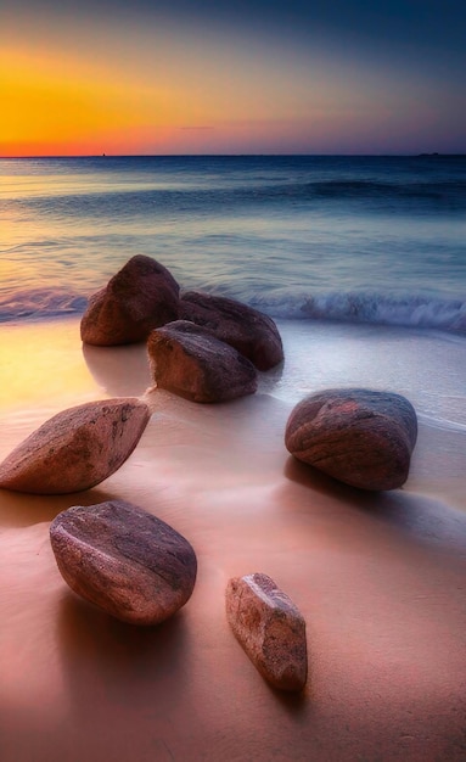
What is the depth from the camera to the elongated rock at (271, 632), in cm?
197.1
